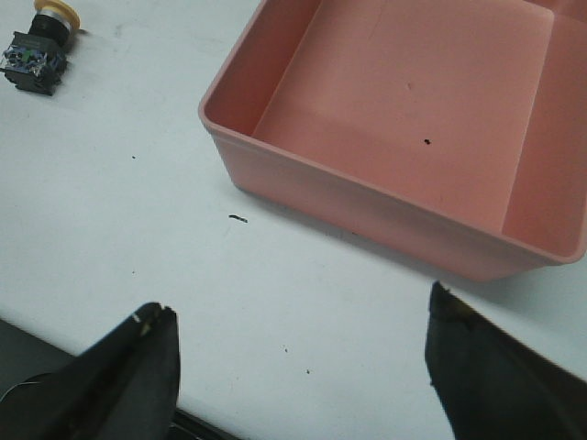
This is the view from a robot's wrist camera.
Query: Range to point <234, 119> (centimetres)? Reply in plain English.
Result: The camera is 33.4 cm from point <234, 119>.
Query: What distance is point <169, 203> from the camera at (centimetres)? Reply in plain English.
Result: Somewhere near 36.2 cm.
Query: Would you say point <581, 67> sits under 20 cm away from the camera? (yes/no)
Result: No
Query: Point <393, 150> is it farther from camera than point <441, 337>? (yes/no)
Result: Yes
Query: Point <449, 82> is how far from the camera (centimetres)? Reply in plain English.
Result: It's roughly 41.4 cm from the lens.
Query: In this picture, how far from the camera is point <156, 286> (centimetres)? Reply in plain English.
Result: It's 33.7 cm away.
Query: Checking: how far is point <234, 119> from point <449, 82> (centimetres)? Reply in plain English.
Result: Somewhere around 20.9 cm.
